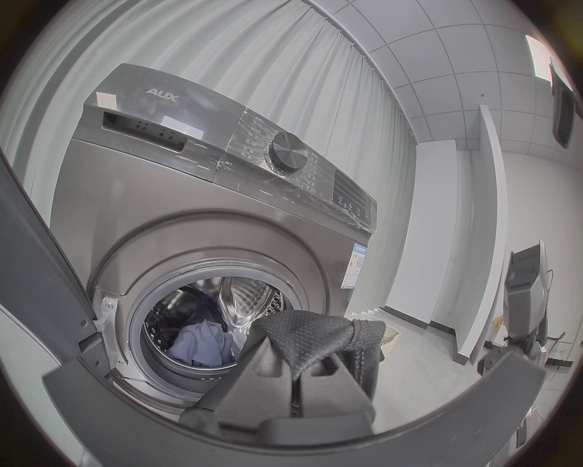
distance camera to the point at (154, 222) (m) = 0.146
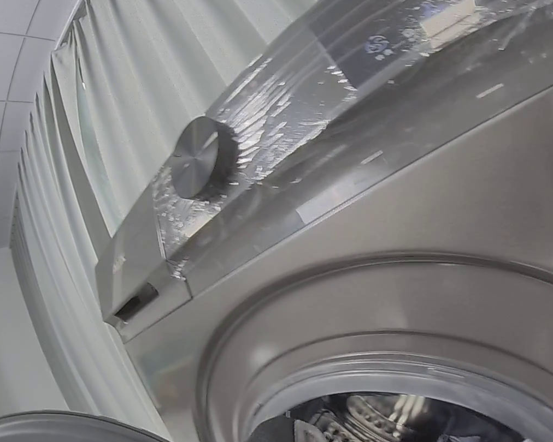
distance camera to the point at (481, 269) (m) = 0.119
